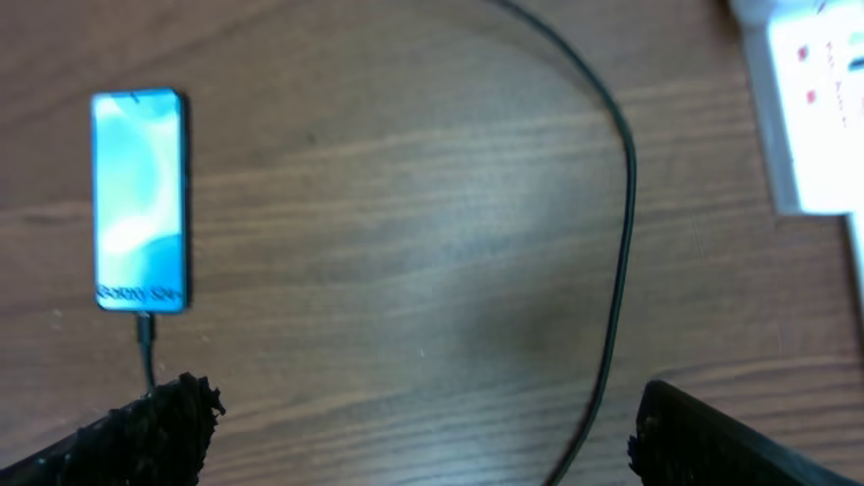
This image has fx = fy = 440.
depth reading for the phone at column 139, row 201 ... 31.1 centimeters
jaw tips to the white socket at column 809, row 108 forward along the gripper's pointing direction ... 15.5 centimeters
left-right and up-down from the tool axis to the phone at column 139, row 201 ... 20.8 centimeters left, then 3.3 centimeters down
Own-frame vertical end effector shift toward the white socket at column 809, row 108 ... up
